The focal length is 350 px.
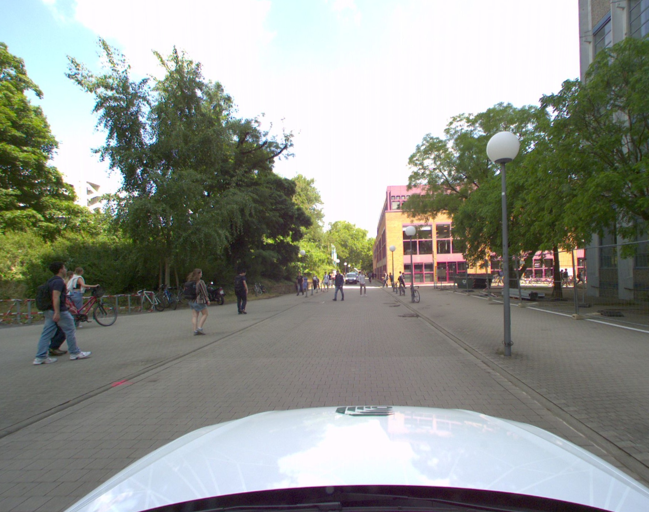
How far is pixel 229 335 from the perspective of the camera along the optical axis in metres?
9.28

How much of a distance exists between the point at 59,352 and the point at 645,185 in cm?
1312

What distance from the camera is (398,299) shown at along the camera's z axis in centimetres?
2052

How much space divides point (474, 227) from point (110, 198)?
1842 cm

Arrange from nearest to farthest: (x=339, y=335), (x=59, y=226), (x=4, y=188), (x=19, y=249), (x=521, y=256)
1. (x=339, y=335)
2. (x=521, y=256)
3. (x=19, y=249)
4. (x=4, y=188)
5. (x=59, y=226)

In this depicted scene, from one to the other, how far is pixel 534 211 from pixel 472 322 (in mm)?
4564

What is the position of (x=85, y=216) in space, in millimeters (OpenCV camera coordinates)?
(-15703, -2481, 25051)

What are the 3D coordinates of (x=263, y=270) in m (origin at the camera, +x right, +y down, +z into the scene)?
(-4.62, 1.14, 27.78)

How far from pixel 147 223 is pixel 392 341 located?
11.9 m

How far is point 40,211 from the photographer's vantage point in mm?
24600

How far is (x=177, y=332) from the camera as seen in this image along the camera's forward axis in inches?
393

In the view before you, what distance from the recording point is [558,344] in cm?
619

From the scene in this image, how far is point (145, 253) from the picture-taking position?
15809 millimetres

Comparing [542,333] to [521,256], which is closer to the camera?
[542,333]

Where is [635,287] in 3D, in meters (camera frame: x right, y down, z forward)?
(16.72, 1.65, 16.88)

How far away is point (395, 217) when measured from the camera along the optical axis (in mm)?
42564

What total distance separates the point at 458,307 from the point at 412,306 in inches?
91.3

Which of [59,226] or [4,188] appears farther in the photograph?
[59,226]

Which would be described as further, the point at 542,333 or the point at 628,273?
the point at 628,273

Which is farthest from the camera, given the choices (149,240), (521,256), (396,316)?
(149,240)

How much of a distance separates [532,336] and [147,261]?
18.6m

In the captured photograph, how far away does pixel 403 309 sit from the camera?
14.7 m

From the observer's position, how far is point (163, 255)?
20.9 metres
